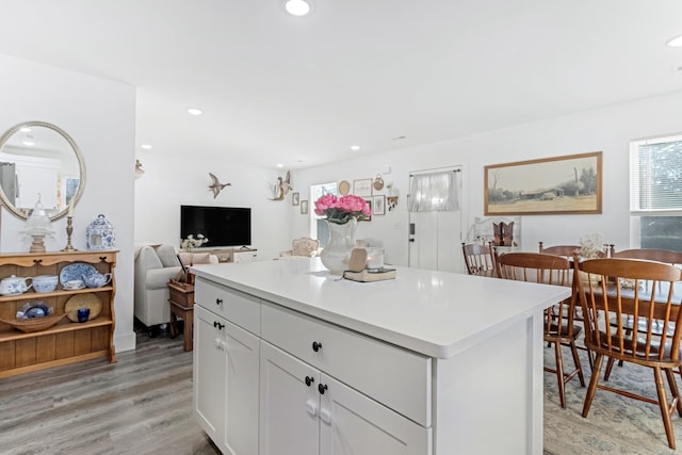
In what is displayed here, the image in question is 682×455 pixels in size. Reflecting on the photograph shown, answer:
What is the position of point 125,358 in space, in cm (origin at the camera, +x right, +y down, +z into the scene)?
(-188, 114, 289)

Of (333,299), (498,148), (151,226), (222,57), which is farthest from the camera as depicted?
(151,226)

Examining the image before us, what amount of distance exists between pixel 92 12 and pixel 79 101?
119cm

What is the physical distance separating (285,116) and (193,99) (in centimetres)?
102

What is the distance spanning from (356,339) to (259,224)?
6848 millimetres

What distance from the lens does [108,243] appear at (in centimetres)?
291

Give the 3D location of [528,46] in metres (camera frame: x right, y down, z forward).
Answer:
(1.34, -1.30, 2.38)

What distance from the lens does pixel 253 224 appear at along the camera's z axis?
7.36 m

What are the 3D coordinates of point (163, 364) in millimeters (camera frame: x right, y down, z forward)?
(-1483, 1149, 2770)

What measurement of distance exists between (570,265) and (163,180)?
6.35 m

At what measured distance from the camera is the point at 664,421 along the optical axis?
1812 millimetres

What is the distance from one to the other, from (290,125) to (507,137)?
2.87 m

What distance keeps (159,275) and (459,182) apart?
4.11m

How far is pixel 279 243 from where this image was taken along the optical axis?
7.87 meters

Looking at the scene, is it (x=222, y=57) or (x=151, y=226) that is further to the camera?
(x=151, y=226)

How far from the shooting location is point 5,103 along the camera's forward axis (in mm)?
2598

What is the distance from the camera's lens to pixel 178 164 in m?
6.32

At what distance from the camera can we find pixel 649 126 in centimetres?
334

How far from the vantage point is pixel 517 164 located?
14.0ft

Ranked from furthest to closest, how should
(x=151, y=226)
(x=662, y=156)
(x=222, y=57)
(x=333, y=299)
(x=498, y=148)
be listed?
(x=151, y=226)
(x=498, y=148)
(x=662, y=156)
(x=222, y=57)
(x=333, y=299)

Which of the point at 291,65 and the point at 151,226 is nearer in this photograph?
the point at 291,65

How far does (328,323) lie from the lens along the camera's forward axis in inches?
39.9

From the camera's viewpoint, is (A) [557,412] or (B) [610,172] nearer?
(A) [557,412]
